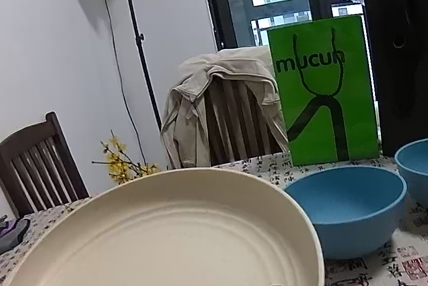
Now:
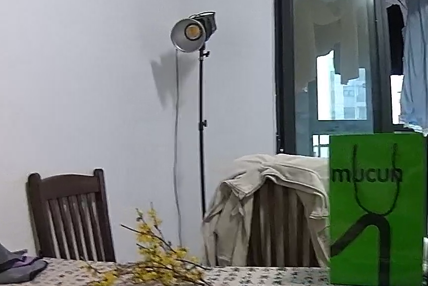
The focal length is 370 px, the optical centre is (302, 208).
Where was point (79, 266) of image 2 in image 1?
[59, 212]
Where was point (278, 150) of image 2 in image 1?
[219, 45]
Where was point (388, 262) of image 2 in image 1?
[344, 138]
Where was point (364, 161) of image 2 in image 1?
[305, 48]
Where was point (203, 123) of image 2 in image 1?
[140, 37]
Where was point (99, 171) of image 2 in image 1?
[51, 114]
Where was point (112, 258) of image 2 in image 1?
[84, 191]
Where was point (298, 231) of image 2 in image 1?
[254, 118]
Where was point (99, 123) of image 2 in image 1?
[39, 68]
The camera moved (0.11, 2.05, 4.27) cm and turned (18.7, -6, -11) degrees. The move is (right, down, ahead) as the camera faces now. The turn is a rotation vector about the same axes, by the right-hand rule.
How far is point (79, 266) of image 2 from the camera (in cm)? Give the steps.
Same point in image 1: (59, 212)
Lens distortion: too large to triangulate
Estimated depth ≈ 79.5 cm
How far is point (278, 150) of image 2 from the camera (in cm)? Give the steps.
Same point in image 1: (219, 45)
Lens distortion: too large to triangulate
Estimated depth ≈ 219.4 cm
